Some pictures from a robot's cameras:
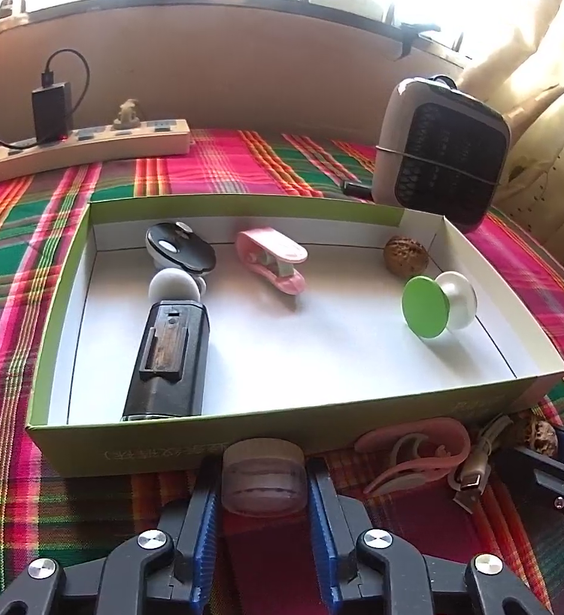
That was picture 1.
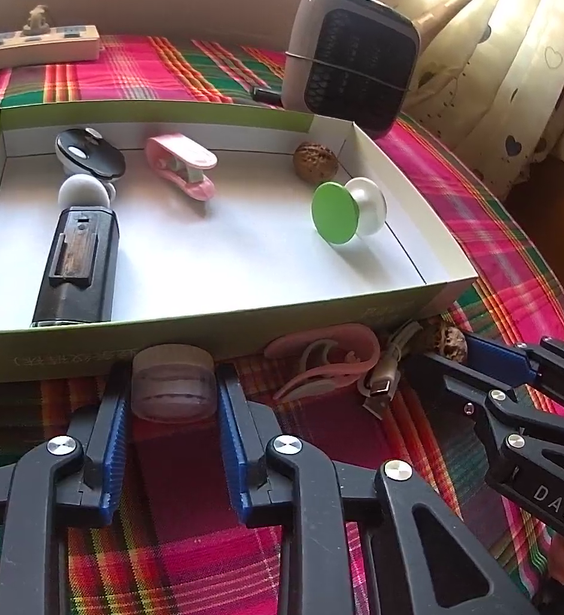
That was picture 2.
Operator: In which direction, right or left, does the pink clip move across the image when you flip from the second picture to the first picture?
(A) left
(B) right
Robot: B
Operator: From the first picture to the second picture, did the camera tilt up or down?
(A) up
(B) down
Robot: B
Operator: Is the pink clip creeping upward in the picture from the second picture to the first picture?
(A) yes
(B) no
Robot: B
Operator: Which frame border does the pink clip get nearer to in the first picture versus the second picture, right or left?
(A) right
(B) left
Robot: A
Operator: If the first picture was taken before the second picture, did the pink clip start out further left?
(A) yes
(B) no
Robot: B
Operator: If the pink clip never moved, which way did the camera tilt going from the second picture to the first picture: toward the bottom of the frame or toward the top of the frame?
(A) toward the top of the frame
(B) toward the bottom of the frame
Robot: A
